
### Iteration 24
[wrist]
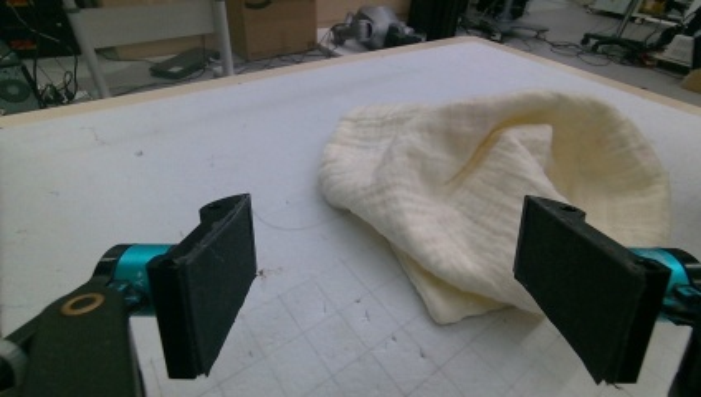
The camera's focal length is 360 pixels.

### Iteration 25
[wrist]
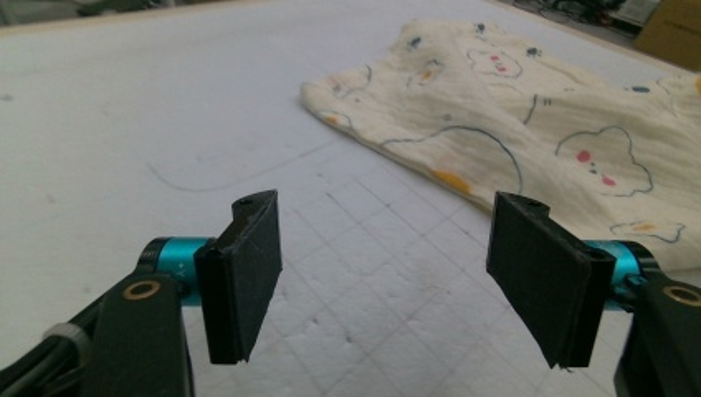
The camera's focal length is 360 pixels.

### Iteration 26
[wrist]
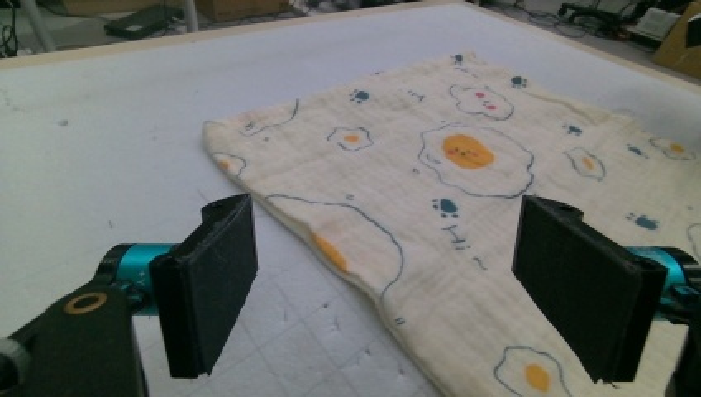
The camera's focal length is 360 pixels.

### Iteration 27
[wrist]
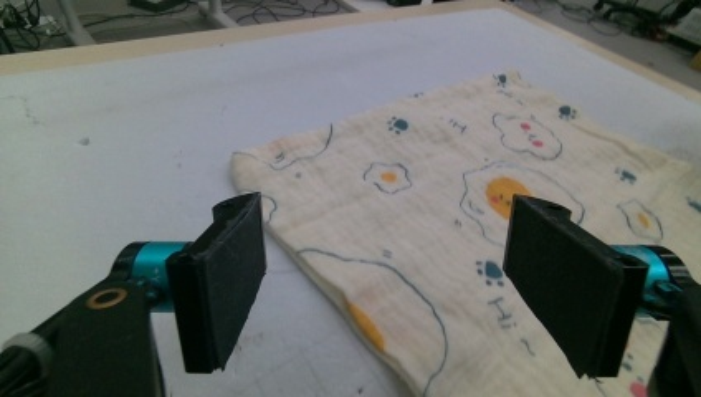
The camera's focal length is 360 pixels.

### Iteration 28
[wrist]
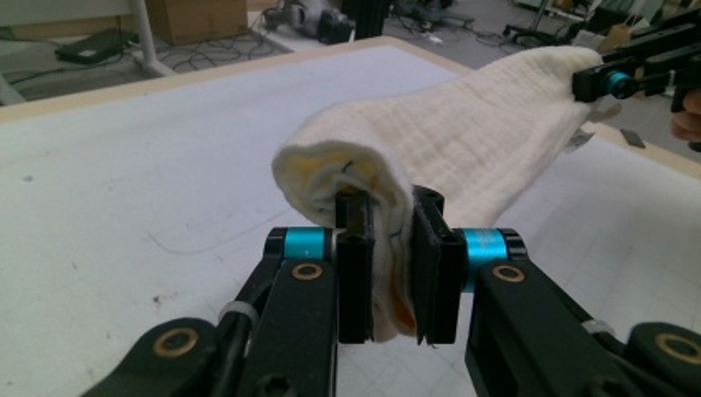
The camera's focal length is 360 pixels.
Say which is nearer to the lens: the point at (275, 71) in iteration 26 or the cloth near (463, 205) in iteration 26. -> The cloth near (463, 205) in iteration 26.
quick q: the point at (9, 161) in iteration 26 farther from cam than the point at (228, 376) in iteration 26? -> Yes.
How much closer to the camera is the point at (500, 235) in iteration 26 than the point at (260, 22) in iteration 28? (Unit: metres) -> 2.291m.
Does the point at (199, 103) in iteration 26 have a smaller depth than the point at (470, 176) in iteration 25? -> No.
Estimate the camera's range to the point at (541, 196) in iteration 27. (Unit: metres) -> 0.232m.
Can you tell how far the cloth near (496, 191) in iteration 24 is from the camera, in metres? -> 0.190m.
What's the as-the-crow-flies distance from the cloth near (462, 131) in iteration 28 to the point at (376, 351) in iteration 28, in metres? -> 0.130m.
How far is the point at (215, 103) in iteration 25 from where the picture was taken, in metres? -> 0.231m.
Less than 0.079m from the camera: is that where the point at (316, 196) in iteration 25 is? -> No.
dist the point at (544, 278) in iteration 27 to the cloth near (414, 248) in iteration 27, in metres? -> 0.104m.
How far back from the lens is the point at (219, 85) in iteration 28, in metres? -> 0.411m.
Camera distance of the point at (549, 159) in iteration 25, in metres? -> 0.197m.
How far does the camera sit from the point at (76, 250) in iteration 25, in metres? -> 0.145m.
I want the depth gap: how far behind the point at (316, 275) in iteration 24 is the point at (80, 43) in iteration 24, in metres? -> 1.228m.
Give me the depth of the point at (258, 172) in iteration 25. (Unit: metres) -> 0.190m.
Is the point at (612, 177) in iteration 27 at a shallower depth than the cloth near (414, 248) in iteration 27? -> No.
